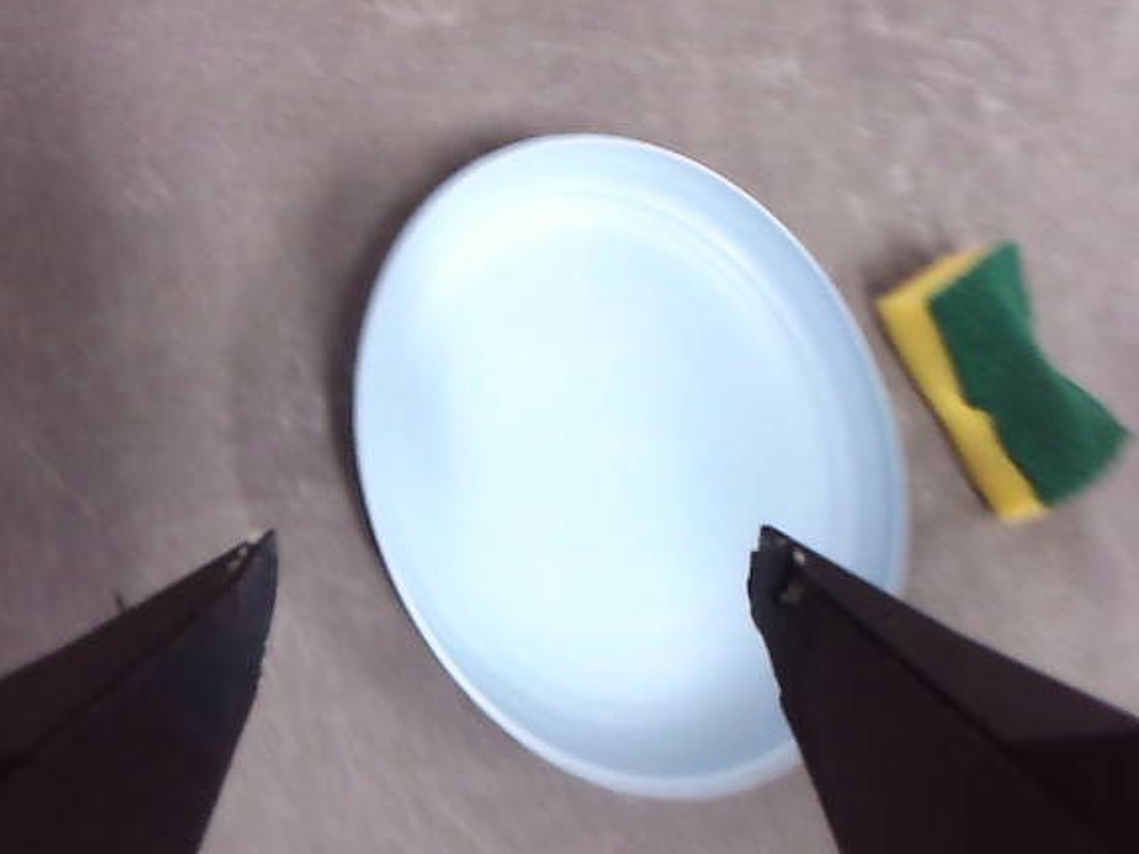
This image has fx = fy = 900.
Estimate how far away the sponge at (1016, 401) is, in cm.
34.8
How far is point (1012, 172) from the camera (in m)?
0.451
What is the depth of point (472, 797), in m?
0.251
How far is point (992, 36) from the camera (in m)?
0.476
